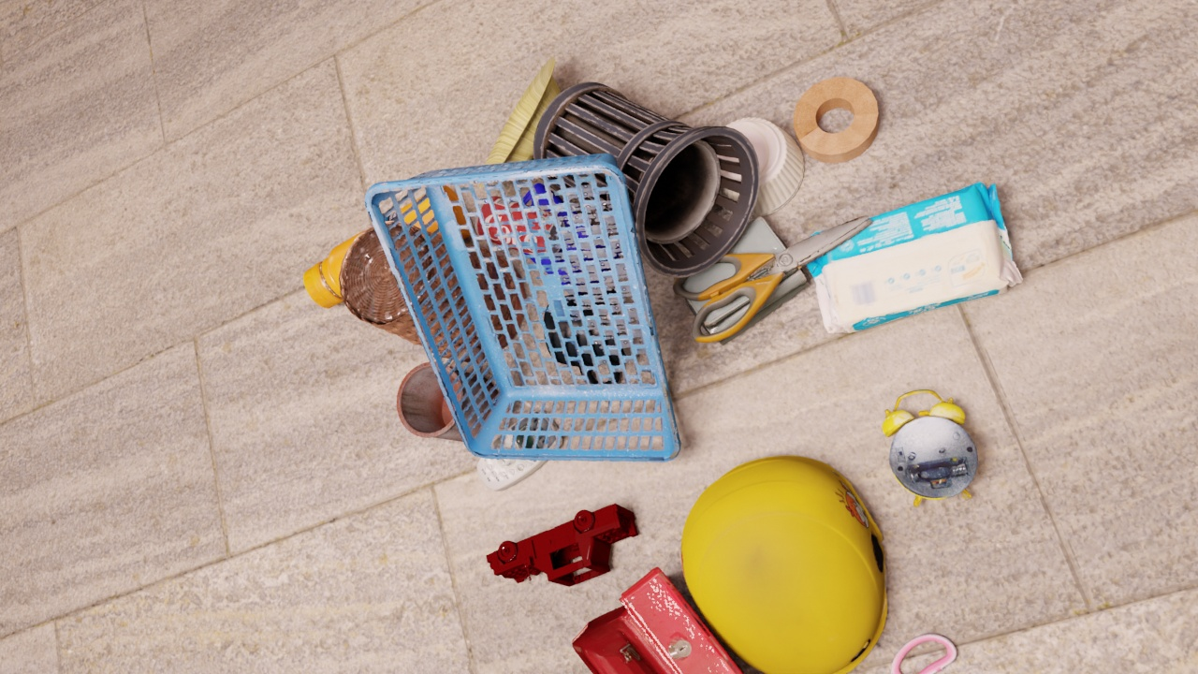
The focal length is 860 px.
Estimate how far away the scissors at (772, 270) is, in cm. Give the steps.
Edge pixels: (696, 313), (870, 224)
Actual size parallel to the image plane ~ 21.1 cm
Size in the image = sqrt((870 - 696)**2 + (313 - 224)**2) = 195 px
Distance from the camera = focal length * actual size / size in the image = 860 * 21.1 / 195 = 93.1 cm
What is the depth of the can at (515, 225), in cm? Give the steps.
Edge pixels: (474, 224), (556, 224)
Actual size parallel to the image plane ~ 9.5 cm
Size in the image = 556 - 474 = 82 px
Distance from the camera = focal length * actual size / size in the image = 860 * 9.5 / 82 = 99.6 cm
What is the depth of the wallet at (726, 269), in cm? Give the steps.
Edge pixels: (695, 313), (784, 244)
Actual size parallel to the image plane ~ 12.9 cm
Size in the image = sqrt((784 - 695)**2 + (313 - 244)**2) = 113 px
Distance from the camera = focal length * actual size / size in the image = 860 * 12.9 / 113 = 98.2 cm
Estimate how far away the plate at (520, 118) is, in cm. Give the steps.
Edge pixels: (554, 60), (500, 163)
Actual size parallel to the image plane ~ 14.6 cm
Size in the image = sqrt((554 - 500)**2 + (163 - 60)**2) = 116 px
Distance from the camera = focal length * actual size / size in the image = 860 * 14.6 / 116 = 108.2 cm
